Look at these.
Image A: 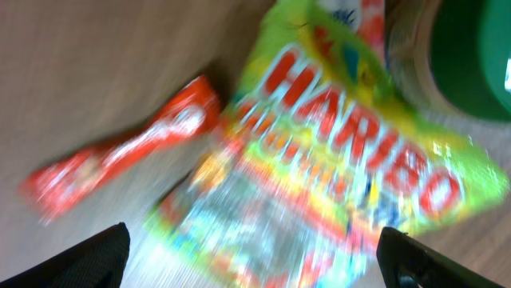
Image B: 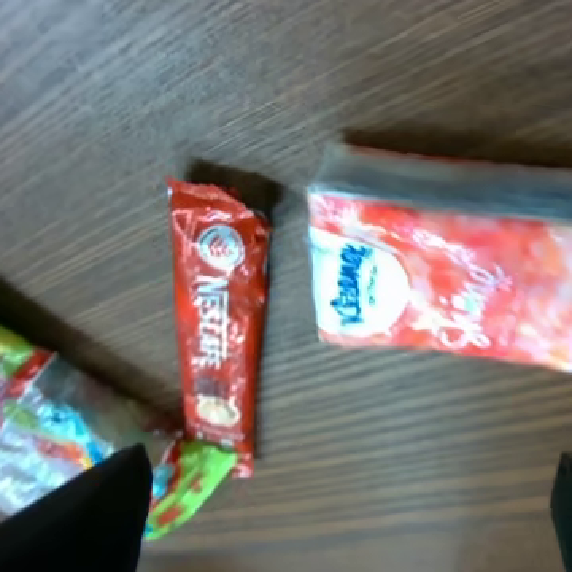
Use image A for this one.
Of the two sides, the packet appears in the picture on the left.
